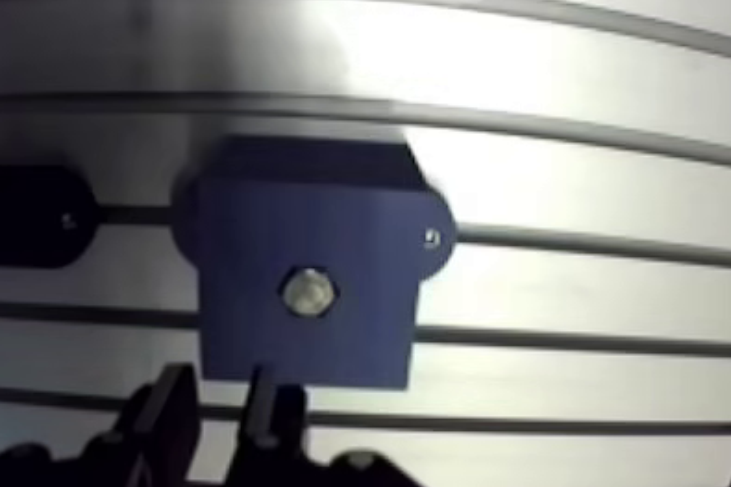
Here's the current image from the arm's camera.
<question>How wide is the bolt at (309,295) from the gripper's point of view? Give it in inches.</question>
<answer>about 0.7 in</answer>
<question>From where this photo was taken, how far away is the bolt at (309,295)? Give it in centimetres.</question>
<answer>about 23.3 cm</answer>
